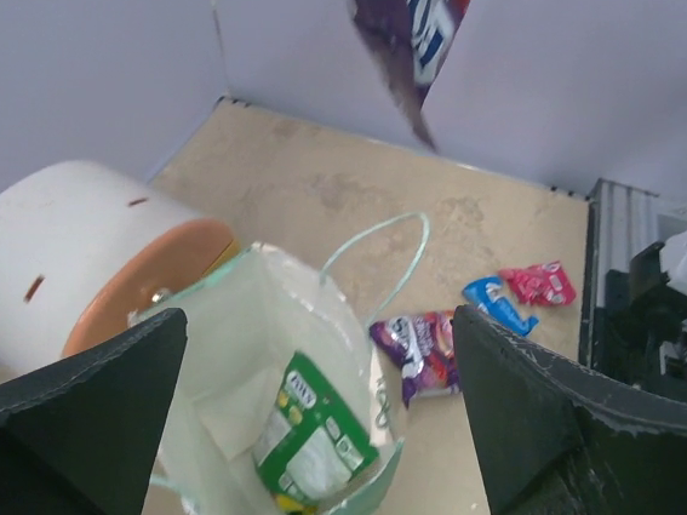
Current distance from fingertips to the green snack packet at x=311, y=448?
[A] 0.77 m
[B] 0.37 m
[C] 1.60 m
=> B
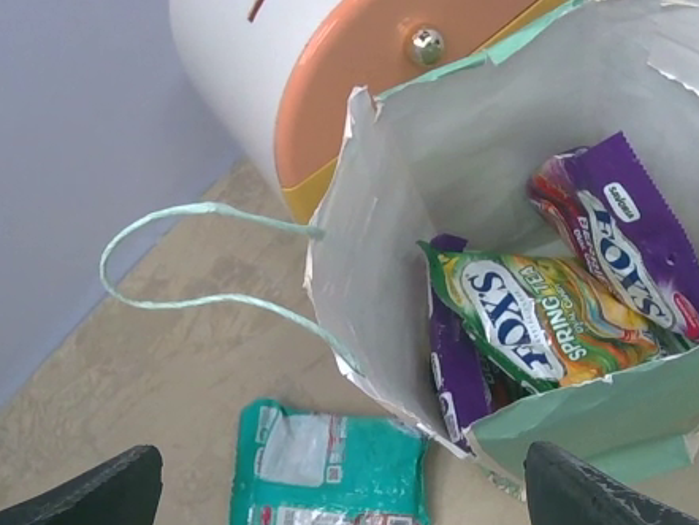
Current distance from fingertips to the purple packet at x=595, y=194?
[A] 0.38 m
[B] 0.09 m
[C] 0.23 m
[D] 0.14 m
=> C
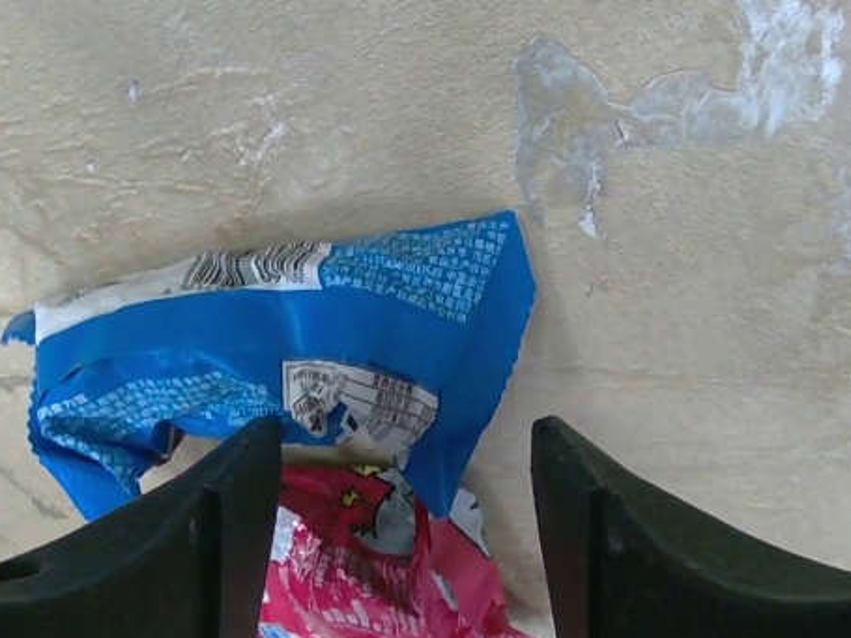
Current distance from fingertips to the pink-red packet at x=384, y=582?
[A] 0.04 m
[B] 0.12 m
[C] 0.07 m
=> A
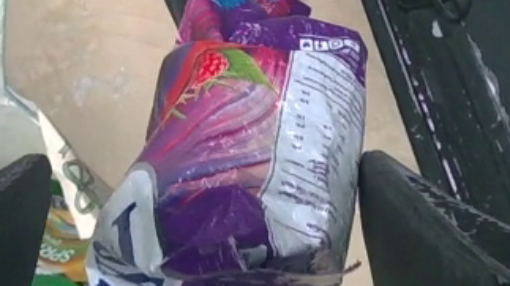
Current distance from fingertips to the packet at x=220, y=240?
[A] 0.06 m
[B] 0.04 m
=> B
